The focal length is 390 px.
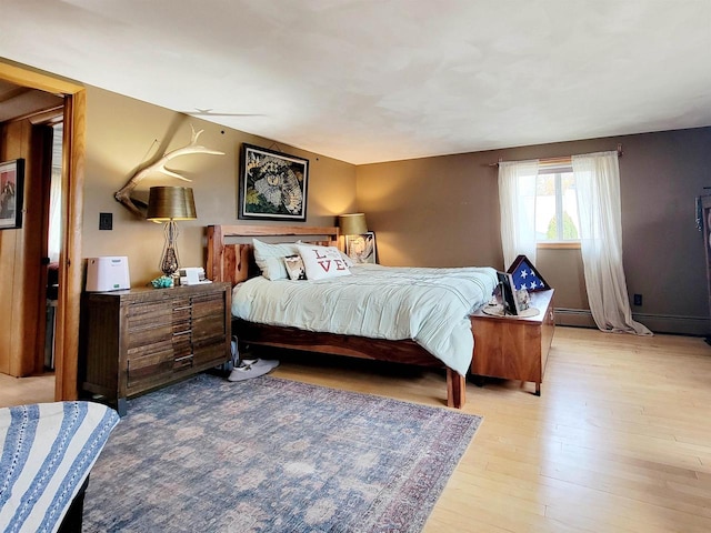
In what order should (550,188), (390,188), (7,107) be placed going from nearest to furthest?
(7,107) < (550,188) < (390,188)

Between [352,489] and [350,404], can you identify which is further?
[350,404]

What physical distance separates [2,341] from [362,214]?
4148mm

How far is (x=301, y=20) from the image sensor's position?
2070 mm

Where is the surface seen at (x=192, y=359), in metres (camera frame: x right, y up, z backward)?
(-1.22, -0.70, -2.92)

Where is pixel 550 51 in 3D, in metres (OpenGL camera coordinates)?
(1.22, 1.35, -2.44)

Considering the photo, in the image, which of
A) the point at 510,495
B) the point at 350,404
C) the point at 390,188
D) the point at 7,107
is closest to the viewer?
the point at 510,495

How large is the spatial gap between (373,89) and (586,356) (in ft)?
9.85

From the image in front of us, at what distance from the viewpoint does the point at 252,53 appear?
2436 mm

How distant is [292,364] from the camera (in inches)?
138

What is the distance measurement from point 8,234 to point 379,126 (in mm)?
3603

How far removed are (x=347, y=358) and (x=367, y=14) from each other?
277 cm

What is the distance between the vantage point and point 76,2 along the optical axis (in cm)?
188

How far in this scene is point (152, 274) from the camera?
10.6 ft

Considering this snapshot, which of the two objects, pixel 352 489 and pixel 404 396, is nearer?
pixel 352 489

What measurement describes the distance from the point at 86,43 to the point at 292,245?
7.83 ft

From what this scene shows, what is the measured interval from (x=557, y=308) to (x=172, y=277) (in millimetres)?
4397

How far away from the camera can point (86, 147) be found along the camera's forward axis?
276cm

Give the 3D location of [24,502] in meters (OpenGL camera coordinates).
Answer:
(-0.60, -0.43, -0.70)

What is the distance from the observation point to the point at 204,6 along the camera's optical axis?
194cm

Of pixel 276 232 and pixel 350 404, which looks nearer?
pixel 350 404

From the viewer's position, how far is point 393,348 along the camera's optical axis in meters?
2.79

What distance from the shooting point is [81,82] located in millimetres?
2754
